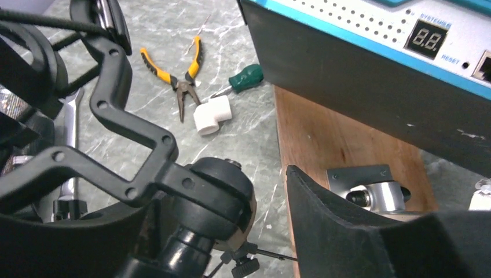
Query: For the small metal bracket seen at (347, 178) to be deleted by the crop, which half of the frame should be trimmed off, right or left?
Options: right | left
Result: right
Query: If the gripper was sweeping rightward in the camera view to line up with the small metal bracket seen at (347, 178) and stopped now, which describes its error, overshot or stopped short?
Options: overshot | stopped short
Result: stopped short
